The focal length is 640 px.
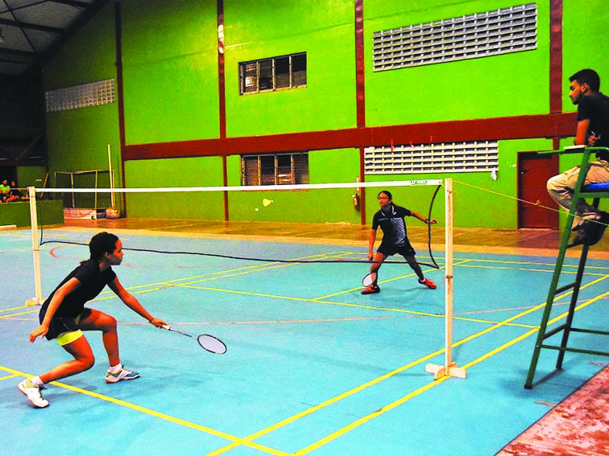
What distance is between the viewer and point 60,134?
3527 cm

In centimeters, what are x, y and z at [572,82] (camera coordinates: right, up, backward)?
(238, 130, -565)

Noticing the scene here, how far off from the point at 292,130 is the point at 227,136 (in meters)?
3.57

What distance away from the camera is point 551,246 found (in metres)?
16.2

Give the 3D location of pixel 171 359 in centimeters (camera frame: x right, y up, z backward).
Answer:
(-148, -147, -712)

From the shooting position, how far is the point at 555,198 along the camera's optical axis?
576cm

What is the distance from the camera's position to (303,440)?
4.77m

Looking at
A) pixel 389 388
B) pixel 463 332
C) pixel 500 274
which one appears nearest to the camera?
pixel 389 388

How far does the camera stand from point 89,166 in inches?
1326

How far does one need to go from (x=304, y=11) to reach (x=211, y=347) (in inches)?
834

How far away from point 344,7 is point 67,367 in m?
21.1

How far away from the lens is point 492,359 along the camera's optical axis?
22.2 ft

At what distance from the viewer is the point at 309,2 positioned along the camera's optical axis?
82.5ft

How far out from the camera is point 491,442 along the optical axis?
461cm

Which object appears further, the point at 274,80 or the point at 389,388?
the point at 274,80

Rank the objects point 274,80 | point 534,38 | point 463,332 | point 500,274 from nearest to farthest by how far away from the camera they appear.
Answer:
1. point 463,332
2. point 500,274
3. point 534,38
4. point 274,80

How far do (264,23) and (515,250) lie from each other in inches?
614

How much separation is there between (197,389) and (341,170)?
19.2m

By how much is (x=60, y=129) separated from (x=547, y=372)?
111ft

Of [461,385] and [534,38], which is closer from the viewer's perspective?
[461,385]

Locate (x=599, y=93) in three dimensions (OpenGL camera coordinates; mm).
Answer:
(2502, 1140, -5384)

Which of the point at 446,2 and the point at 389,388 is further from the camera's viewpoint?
the point at 446,2

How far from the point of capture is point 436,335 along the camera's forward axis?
25.7ft
